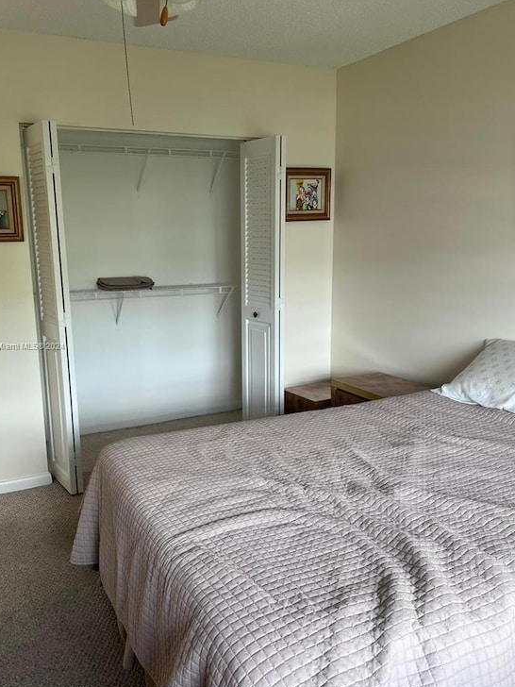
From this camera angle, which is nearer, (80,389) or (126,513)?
(126,513)

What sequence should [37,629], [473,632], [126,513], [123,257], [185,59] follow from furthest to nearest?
[123,257], [185,59], [37,629], [126,513], [473,632]

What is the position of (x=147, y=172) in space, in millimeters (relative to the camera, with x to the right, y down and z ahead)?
(-812, -1263, 4301)

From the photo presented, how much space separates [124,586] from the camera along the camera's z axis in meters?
1.90

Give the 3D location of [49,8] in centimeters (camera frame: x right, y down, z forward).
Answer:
(-100, -161, 280)

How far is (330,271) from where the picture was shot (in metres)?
4.35

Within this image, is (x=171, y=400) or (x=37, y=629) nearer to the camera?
(x=37, y=629)

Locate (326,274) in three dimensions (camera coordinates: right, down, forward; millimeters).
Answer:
(512, -513, 4341)

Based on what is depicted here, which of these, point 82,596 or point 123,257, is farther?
point 123,257

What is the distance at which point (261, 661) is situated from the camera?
1.18 meters

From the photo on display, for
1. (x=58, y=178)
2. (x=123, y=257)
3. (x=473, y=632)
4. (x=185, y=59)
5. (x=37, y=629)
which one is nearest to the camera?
(x=473, y=632)

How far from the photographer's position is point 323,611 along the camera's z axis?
1317 millimetres

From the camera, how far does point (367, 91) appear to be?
383cm

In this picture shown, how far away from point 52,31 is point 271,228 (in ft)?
5.29

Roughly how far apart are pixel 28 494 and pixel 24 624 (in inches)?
48.2

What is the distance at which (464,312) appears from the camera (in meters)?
3.28

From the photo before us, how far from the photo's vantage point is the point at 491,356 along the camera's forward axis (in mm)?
2906

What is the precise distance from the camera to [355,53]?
12.1 feet

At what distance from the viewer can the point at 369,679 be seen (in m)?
1.18

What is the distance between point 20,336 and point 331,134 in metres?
2.52

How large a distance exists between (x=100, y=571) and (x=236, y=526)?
856 millimetres

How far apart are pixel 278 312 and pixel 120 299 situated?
1.30 m

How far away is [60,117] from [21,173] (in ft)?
1.28
